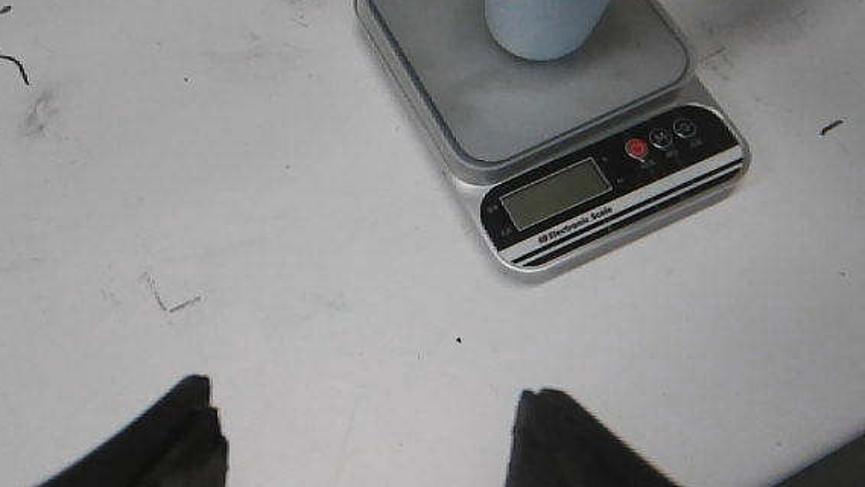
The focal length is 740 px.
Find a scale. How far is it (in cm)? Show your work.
Pixel: (605, 192)
Opposite edges: (435, 144), (665, 15)
Size in pixels = sqrt((665 - 435)**2 + (144 - 15)**2) = 264 px
Physical size ~ 14.5 cm
Distance from the camera = focal length * physical size / size in pixels = 740 * 14.5 / 264 = 40.6 cm
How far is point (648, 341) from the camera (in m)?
0.370
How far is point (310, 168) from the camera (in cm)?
41.5
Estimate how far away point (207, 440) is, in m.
0.111
